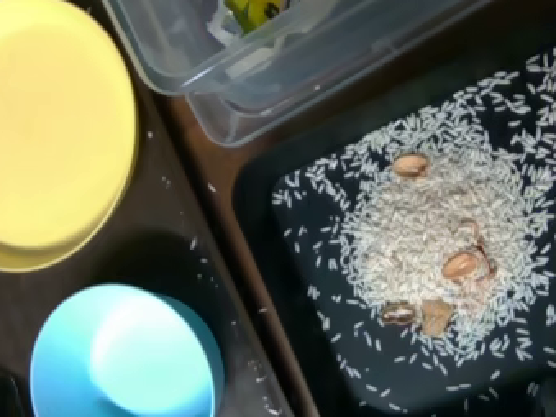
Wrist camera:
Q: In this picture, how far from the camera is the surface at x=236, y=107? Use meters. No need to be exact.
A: Approx. 0.33 meters
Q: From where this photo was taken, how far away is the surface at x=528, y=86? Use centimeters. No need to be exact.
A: Approx. 28 centimeters
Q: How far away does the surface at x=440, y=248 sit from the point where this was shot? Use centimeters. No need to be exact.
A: Approx. 29 centimeters
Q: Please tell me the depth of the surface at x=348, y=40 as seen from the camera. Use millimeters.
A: Approx. 297 millimeters
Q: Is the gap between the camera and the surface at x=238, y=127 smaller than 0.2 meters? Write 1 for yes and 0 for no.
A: 0
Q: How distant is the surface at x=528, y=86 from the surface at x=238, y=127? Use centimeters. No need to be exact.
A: Approx. 16 centimeters
